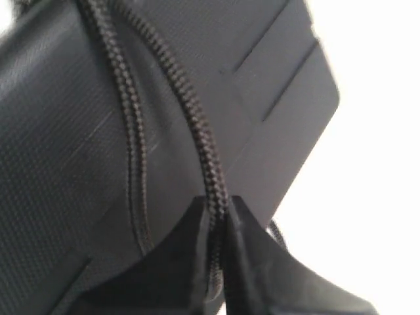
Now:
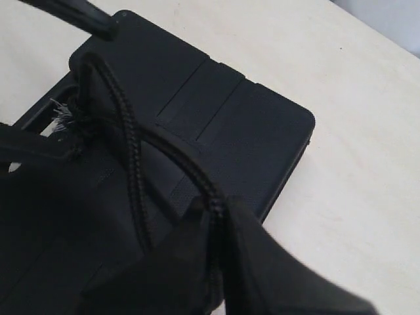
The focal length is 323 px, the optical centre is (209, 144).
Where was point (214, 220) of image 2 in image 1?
on the gripper
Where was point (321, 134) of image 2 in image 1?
[345, 111]
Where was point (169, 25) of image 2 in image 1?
out of view
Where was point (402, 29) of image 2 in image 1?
out of view
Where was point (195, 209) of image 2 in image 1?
on the gripper
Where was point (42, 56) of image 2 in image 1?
out of view
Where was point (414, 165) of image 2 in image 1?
out of view
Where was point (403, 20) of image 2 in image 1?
out of view
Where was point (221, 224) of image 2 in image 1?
on the gripper
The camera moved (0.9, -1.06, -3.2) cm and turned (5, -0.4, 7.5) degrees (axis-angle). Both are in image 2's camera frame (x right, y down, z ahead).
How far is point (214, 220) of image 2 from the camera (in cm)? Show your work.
Match in image 1: it moves with the camera, so can't triangulate
Estimated depth ≈ 10.0 cm
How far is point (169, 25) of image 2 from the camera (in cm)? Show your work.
Match in image 1: out of view, so can't triangulate
Estimated depth ≈ 39.5 cm
